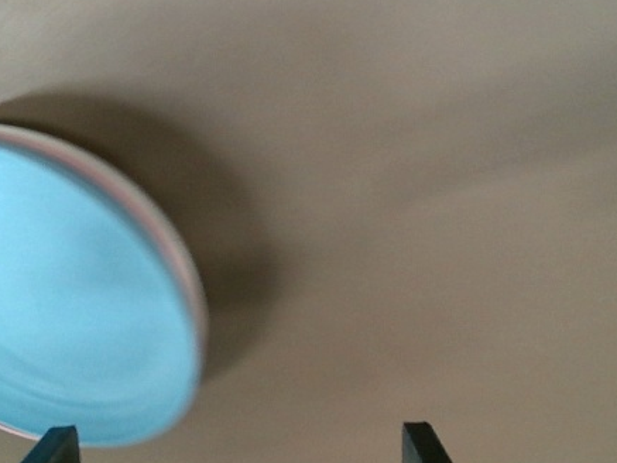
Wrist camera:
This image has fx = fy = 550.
closer to gripper tips (the light blue plate near [9, 295], the pink plate near [161, 227]) = The pink plate
